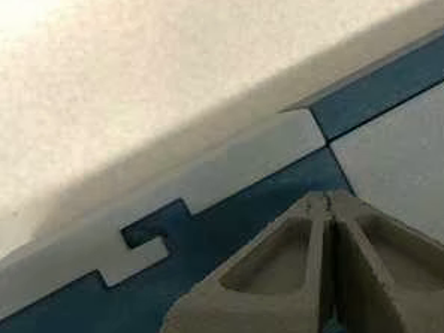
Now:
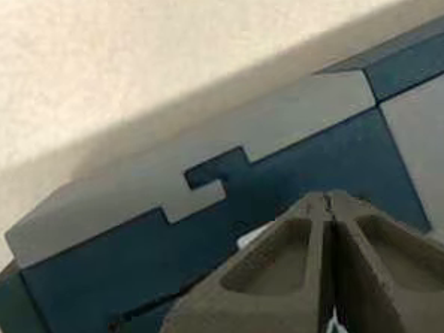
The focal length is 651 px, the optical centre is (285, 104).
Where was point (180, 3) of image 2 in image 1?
[138, 48]
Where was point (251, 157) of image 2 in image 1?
[193, 210]
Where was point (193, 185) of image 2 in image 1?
[132, 244]
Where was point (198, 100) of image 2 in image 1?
[162, 147]
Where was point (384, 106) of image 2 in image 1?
[335, 145]
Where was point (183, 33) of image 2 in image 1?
[143, 78]
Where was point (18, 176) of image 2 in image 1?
out of view
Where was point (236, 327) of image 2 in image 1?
on the gripper
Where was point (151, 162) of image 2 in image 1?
[86, 221]
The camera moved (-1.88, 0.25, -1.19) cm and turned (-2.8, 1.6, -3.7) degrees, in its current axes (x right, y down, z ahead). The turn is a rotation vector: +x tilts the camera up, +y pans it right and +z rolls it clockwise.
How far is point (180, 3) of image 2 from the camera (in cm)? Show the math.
Same point in image 1: (138, 48)
Lens distortion: small
Corrected for the turn = (138, 48) rotated by (2.8, -1.6, 3.7) degrees = (123, 5)
Parallax in x = 123 − 180 = -57 px
Pixels from centre = 123 − 285 = -162 px
Depth = (focal length × move right − pixels from centre × move ahead) / parallax = (651 × (-1.88) − (-162) × (-1.19)) / (-57) = (-1223.88 − 192.78) / (-57) = -1416.66 / (-57) = 24.9 cm
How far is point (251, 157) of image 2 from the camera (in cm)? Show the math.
Same point in image 1: (193, 210)
Lens distortion: small
Corrected for the turn = (193, 210) rotated by (2.8, -1.6, 3.7) degrees = (169, 171)
Parallax in x = 169 − 251 = -82 px
Pixels from centre = 169 − 285 = -116 px
Depth = (focal length × move right − pixels from centre × move ahead) / parallax = (651 × (-1.88) − (-116) × (-1.19)) / (-82) = (-1223.88 − 138.04) / (-82) = -1361.92 / (-82) = 16.6 cm
